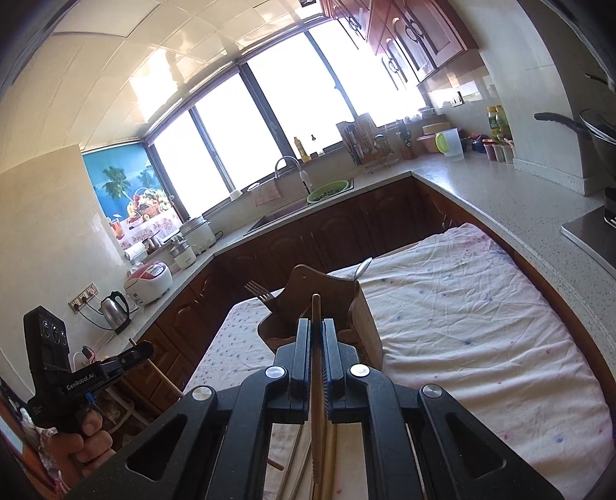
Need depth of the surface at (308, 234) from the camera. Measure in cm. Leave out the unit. 144.2
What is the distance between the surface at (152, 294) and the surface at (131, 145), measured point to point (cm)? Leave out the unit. 180.9
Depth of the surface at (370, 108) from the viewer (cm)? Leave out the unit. 162.1
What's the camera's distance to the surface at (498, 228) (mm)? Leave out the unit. 392
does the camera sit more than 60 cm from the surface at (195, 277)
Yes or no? yes
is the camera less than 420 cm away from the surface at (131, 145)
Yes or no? yes
